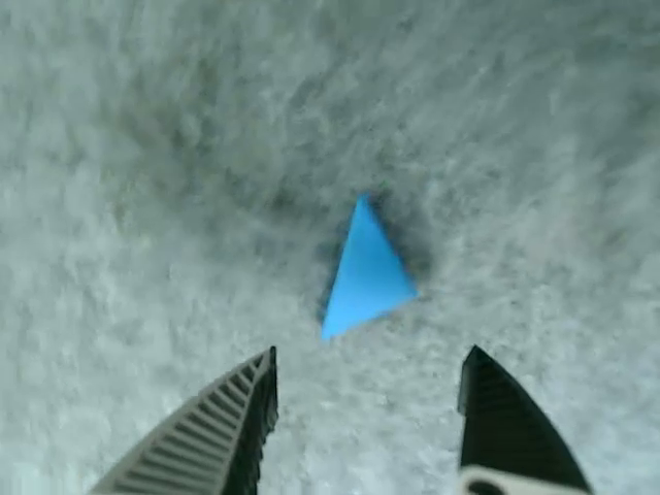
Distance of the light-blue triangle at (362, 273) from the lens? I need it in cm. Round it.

14 cm.

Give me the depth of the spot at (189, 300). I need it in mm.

The depth is 157 mm.

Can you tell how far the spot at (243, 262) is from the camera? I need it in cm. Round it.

15 cm or so.

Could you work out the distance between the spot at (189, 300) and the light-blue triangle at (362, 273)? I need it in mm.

roughly 60 mm

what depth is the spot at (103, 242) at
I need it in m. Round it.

Somewhere near 0.15 m.

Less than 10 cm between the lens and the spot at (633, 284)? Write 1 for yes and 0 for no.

0

